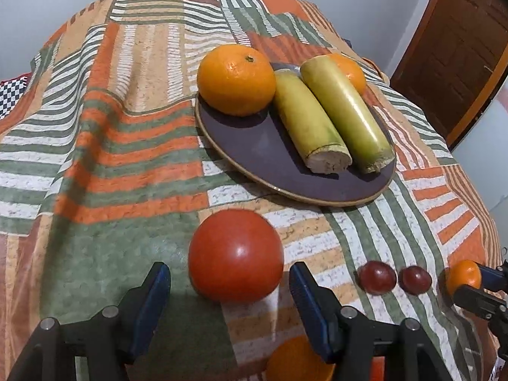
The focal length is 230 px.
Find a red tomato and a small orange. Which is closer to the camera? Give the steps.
Red tomato: pixel (235, 252), depth: about 9.5 cm
Small orange: pixel (350, 68), depth: about 18.6 cm
Comparison: 9.5 < 18.6
Closer: red tomato
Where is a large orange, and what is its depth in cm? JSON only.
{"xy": [235, 76], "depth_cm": 15.3}
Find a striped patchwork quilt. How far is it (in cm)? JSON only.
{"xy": [97, 180], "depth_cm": 14.8}
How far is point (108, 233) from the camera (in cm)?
13.1
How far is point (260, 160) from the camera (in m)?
0.162
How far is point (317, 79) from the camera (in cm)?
16.8
